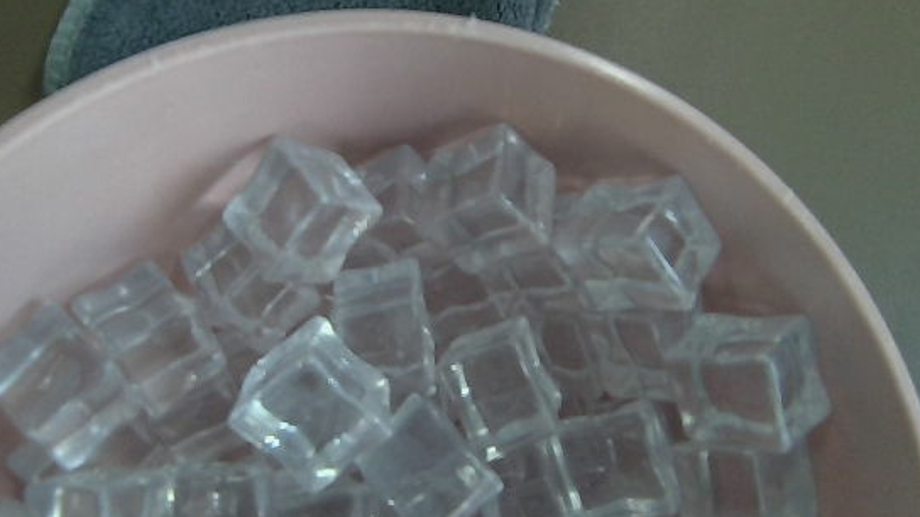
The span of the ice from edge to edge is 29 millimetres.
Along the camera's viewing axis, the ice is 167 millimetres out.
